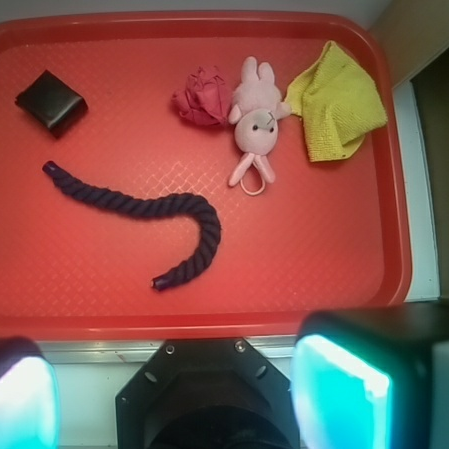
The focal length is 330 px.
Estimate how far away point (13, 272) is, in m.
0.29
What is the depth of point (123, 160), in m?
0.30
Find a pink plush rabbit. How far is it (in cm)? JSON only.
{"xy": [257, 119], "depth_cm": 27.3}
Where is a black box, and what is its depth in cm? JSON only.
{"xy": [51, 102], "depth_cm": 28.3}
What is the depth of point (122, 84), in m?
0.31
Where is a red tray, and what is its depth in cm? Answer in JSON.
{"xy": [176, 315], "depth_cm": 28.6}
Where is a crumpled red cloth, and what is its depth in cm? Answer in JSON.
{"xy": [203, 96], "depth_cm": 27.0}
